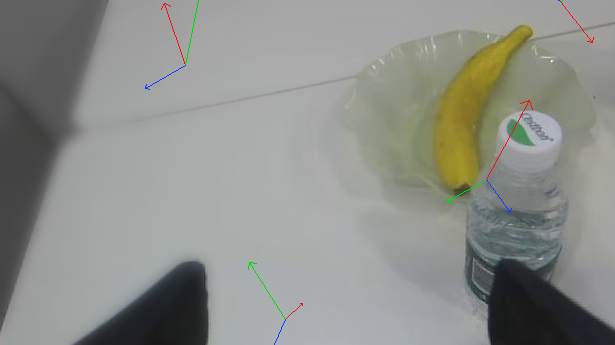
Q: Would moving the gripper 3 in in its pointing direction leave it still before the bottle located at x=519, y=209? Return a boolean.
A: true
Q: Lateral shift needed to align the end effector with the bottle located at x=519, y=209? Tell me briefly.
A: I'd say 4.0 in right.
